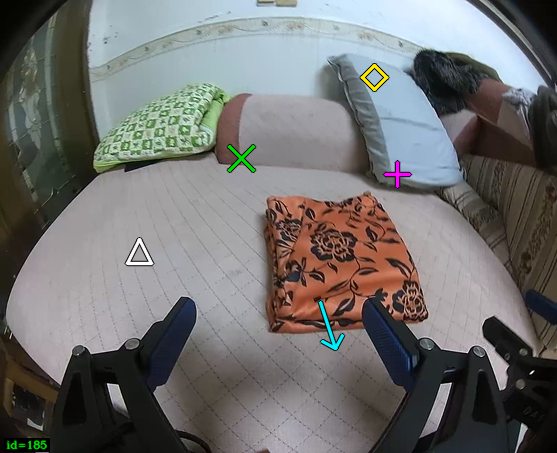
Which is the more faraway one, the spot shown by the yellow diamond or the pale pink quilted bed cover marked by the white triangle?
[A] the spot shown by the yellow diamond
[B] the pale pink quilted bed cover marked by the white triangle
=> A
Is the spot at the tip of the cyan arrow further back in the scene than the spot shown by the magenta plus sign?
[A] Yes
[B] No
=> B
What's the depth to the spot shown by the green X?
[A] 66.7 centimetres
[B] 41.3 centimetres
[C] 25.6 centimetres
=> A
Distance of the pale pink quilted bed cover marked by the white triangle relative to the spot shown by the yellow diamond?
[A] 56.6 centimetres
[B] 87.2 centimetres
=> B
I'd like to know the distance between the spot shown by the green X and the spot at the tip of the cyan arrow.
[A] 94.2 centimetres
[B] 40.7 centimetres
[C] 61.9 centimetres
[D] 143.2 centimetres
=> C
